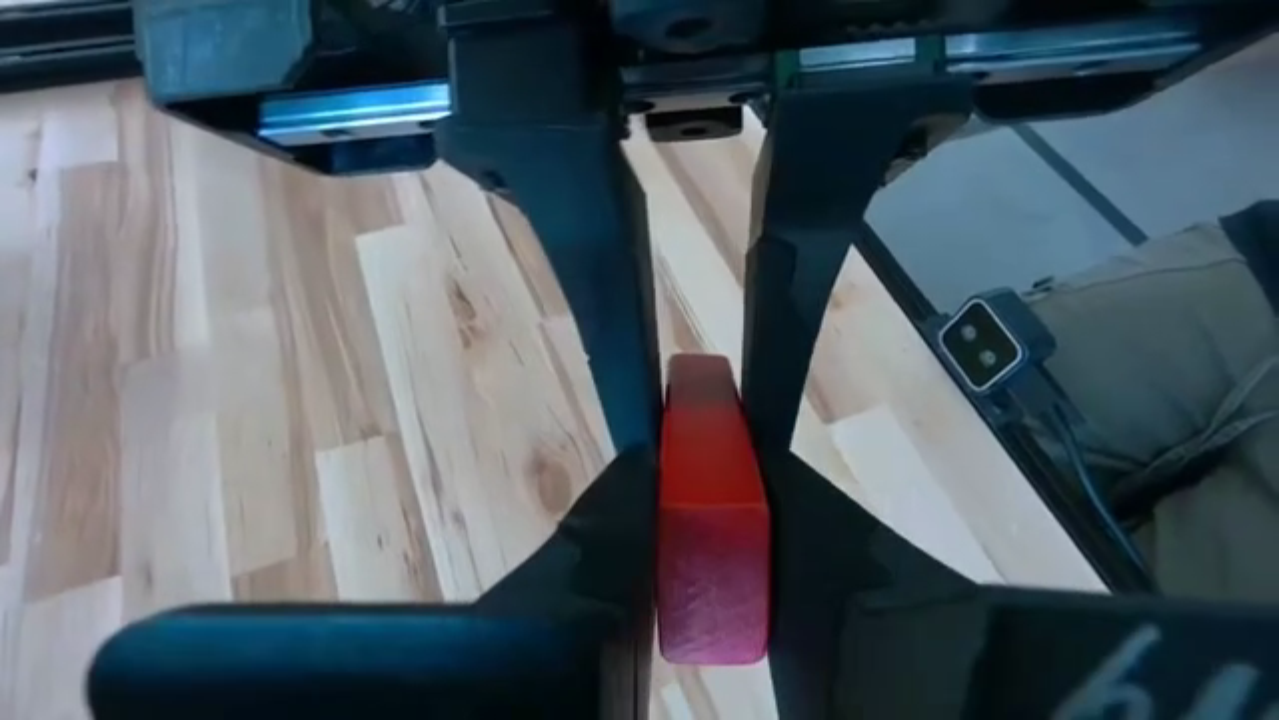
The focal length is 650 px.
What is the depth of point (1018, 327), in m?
0.356
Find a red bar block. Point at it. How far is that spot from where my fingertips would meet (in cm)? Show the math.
Where the fingertips would meet: at (704, 479), depth ~ 11.0 cm
Red bar block: at (712, 503), depth ~ 8.6 cm
Forward = object depth - fingertip depth = 8.6 - 11.0 = -2.4 cm
Right of the fingertips ~ -0.1 cm
Down from the fingertips ~ -0.1 cm
Straight-line distance = sqrt(forward**2 + right**2 + down**2) = sqrt((-2.4)**2 + (-0.1)**2 + (-0.1)**2) = 2.4 cm
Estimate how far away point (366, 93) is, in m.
0.125
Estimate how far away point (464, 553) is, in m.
0.316
